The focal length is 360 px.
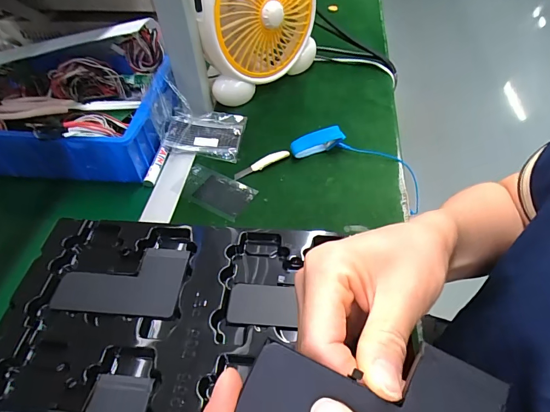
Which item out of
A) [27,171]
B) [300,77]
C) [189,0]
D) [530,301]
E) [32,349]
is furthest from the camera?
[300,77]

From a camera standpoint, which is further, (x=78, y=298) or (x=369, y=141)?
(x=369, y=141)

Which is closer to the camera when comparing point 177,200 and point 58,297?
point 58,297

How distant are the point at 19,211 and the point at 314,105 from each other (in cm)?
49.6

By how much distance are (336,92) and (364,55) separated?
0.373 feet

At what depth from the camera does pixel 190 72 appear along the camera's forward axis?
0.54 metres

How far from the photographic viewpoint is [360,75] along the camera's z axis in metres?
0.66

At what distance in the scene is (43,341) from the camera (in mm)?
254

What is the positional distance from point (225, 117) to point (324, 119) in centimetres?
15.5

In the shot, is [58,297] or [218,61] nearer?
[58,297]

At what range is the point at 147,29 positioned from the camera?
52.1 cm

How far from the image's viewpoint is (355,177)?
0.50m

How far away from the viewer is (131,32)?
0.52 metres

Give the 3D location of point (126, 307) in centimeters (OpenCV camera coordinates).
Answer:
(-11.1, 7.6, 27.3)

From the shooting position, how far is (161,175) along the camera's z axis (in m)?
0.50

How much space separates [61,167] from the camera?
19.50 inches

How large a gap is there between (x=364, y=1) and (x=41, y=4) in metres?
0.68

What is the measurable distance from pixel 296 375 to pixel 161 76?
474mm

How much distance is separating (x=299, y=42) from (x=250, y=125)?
0.586ft

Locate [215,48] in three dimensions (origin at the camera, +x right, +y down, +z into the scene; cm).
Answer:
(-8.6, -22.6, 52.2)

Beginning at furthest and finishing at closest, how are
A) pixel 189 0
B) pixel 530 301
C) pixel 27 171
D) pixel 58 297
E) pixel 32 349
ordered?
pixel 27 171 → pixel 189 0 → pixel 58 297 → pixel 32 349 → pixel 530 301

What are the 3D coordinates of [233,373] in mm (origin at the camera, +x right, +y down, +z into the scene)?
(-17, 68, 147)

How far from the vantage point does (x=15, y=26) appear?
61.3 centimetres
